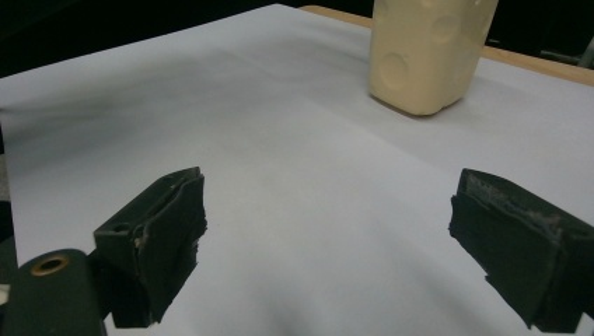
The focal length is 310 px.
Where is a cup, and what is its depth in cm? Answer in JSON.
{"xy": [427, 56], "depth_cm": 24.9}
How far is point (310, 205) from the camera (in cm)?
22.0
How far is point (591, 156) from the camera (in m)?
0.239
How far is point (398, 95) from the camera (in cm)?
29.0
